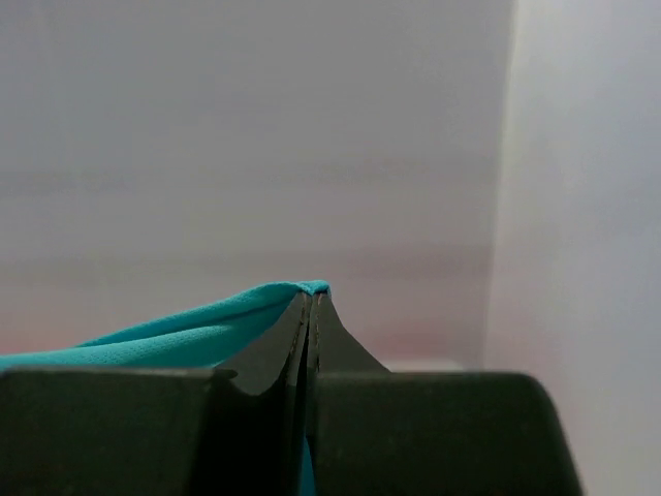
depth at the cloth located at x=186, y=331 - 14.6 cm
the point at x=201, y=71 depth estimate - 72.5 cm
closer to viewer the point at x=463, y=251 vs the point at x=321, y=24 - the point at x=321, y=24
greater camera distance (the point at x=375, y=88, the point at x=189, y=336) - the point at x=375, y=88
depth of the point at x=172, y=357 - 14.2 cm
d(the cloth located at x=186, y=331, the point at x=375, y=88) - 68.1 cm
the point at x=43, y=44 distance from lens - 71.5 cm
